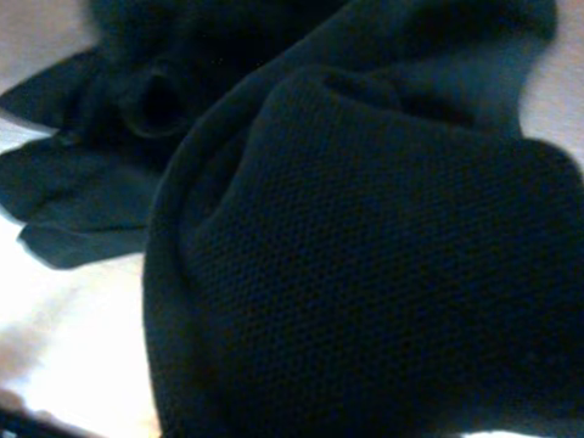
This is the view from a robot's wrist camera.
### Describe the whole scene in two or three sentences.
A dark, textured piece of cloth lies bunched and folded, filling most of the view. The surface behind it is pale, with a very bright area at the lower left. The image is somewhat blurry, especially away from the nearest part of the cloth.

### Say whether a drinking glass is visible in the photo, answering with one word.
No

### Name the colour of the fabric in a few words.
Black or very dark

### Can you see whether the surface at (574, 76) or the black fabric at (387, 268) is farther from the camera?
surface at (574, 76)

